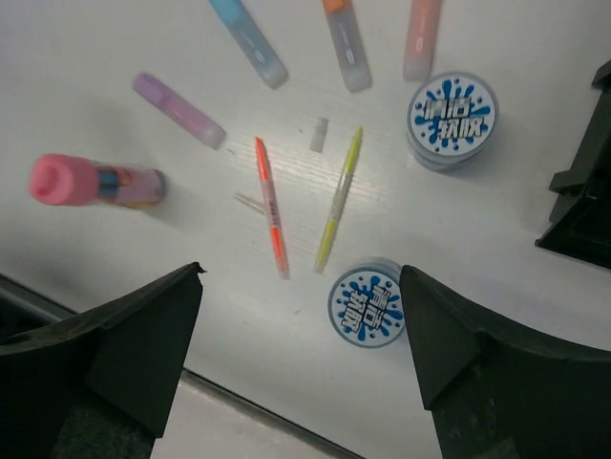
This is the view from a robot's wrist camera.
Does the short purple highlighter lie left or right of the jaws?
left
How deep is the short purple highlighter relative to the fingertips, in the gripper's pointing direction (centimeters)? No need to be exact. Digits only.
26
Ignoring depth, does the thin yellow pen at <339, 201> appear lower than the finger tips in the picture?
no
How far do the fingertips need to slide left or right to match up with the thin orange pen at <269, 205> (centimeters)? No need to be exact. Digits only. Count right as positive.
-4
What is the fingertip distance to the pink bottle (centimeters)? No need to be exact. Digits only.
25
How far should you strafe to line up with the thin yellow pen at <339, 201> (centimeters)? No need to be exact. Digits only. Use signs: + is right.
+3
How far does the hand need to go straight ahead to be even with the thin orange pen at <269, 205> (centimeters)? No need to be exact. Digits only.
17
